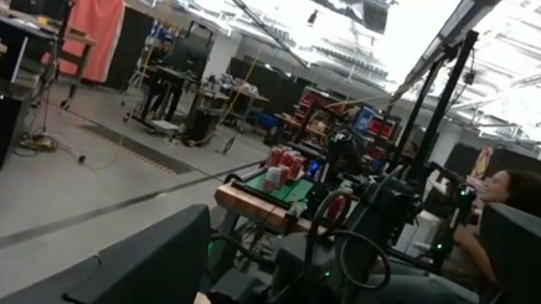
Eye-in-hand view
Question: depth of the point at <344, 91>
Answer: 5.734 m

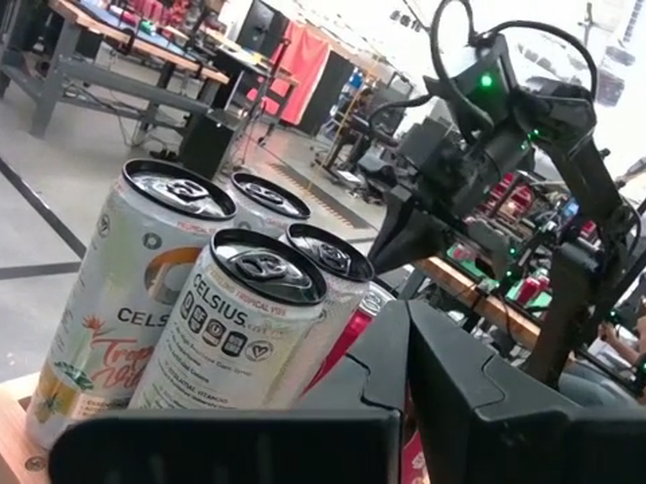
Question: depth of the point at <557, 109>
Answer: 0.388 m

